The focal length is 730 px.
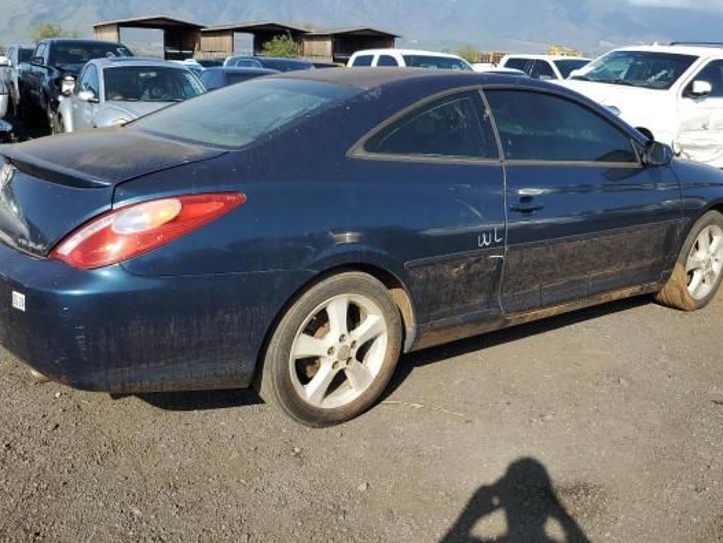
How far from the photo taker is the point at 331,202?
3.05m

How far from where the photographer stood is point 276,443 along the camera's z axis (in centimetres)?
318

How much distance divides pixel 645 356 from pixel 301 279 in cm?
249

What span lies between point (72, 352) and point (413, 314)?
1527 millimetres

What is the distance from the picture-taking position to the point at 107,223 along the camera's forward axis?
2672mm

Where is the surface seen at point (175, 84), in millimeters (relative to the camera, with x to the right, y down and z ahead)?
(-2546, -2556, 9968)

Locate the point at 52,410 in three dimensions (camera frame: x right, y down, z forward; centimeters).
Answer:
(-140, 63, 331)

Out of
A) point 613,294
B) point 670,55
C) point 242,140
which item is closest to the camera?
point 242,140

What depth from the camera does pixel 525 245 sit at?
12.4ft

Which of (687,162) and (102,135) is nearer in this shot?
(102,135)

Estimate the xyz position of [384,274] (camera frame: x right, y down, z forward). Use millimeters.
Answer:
(103, 12, 3321)

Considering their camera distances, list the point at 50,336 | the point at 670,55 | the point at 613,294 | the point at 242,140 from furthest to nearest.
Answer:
the point at 670,55 → the point at 613,294 → the point at 242,140 → the point at 50,336

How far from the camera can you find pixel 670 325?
5005 millimetres

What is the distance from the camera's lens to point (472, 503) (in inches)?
112

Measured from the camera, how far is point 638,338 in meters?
4.71

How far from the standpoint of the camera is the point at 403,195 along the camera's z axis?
10.8 ft

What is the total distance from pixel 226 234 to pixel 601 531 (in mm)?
1806

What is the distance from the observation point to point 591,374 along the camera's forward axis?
4133 mm

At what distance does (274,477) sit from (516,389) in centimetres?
150

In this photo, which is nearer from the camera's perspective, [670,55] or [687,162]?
[687,162]

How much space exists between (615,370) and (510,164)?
1.39 meters

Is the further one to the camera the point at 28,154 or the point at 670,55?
the point at 670,55

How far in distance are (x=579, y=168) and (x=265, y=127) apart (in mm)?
1855
